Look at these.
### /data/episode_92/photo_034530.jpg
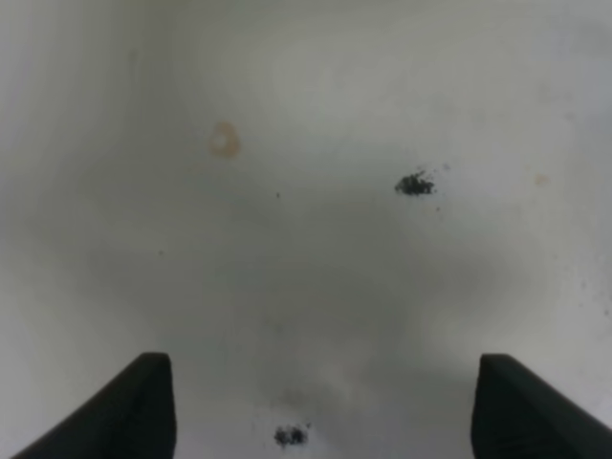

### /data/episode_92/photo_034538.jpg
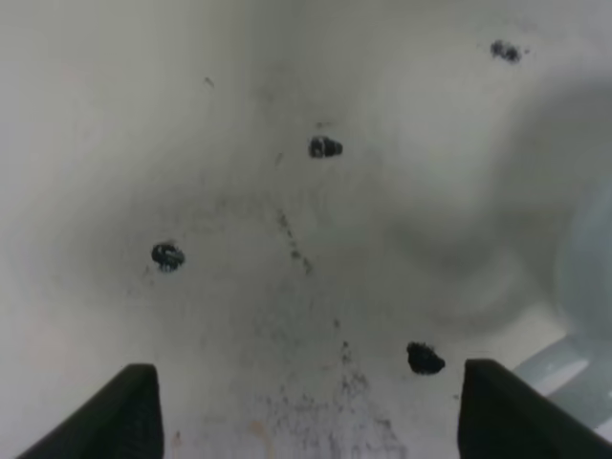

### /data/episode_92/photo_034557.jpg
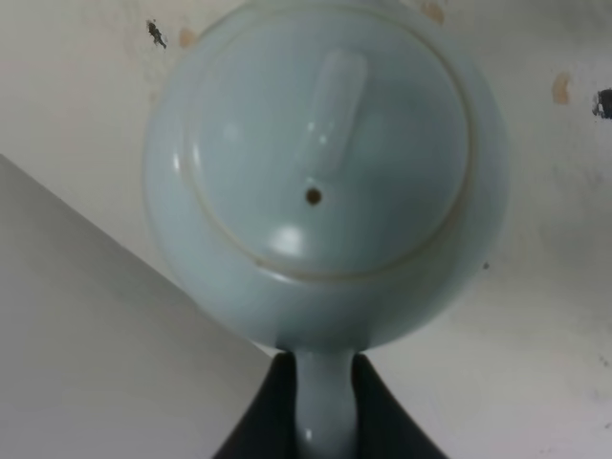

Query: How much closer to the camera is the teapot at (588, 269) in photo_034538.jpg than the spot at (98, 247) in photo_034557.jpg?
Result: 250 millimetres
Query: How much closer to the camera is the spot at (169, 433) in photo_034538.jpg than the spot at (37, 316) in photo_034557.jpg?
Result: 212 millimetres
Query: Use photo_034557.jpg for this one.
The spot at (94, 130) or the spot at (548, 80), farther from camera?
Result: the spot at (94, 130)
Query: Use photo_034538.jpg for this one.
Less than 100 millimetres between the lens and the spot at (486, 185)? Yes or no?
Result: no
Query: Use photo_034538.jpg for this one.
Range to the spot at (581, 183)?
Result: about 187 millimetres
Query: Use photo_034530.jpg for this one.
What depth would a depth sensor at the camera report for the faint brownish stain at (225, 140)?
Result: about 190 millimetres
